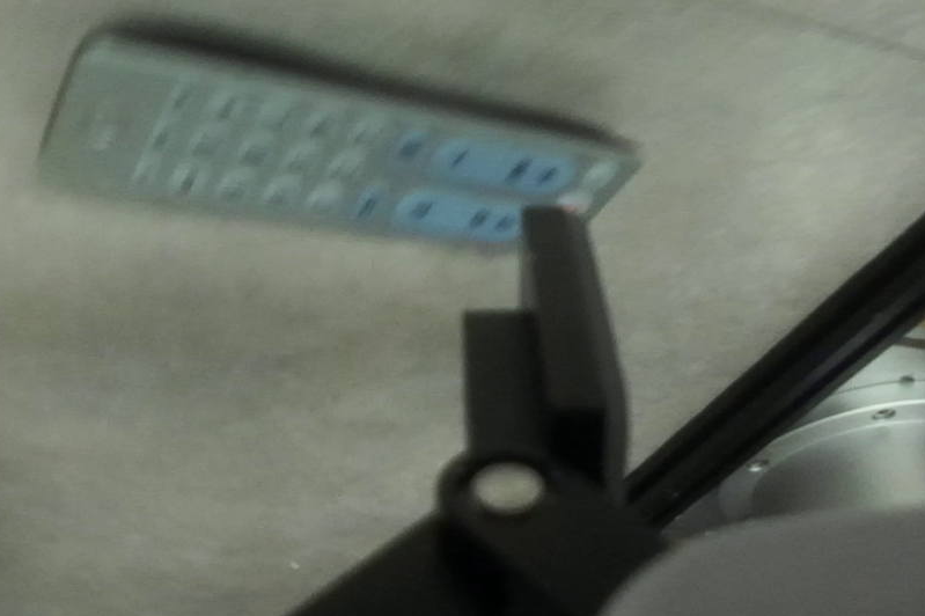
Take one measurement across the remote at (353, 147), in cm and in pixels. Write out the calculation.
True size ≈ 14.9 cm
Endpoints: (57, 95), (612, 194)
Apparent size = sqrt((612 - 57)^2 + (194 - 95)^2) = 564 px
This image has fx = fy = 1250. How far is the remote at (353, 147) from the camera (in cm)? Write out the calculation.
Distance from the camera = focal length * true size / apparent size = 1250 * 14.9 / 564 = 33.0 cm
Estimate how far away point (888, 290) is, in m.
0.42
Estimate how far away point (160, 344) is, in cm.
41.6
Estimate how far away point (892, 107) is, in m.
0.36
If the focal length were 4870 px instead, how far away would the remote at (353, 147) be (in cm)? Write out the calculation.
Distance from the camera = focal length * true size / apparent size = 4870 * 14.9 / 564 = 128.7 cm
